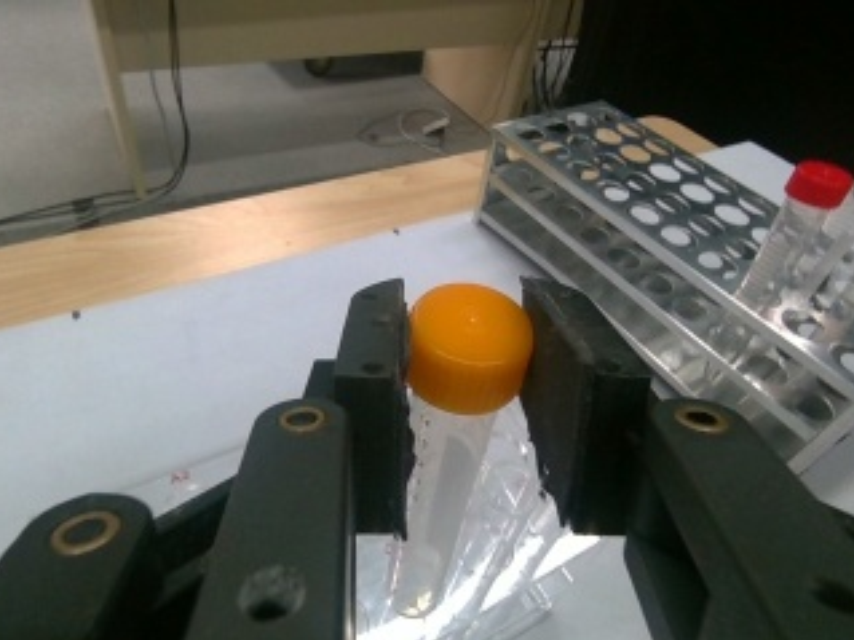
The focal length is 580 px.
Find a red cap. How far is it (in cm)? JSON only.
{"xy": [820, 183], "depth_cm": 22.6}
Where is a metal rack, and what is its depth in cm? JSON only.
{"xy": [635, 220], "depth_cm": 30.3}
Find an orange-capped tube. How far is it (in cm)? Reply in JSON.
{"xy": [472, 341], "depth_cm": 9.5}
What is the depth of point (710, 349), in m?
0.28
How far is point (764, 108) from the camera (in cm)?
107.4
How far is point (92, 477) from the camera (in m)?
0.25
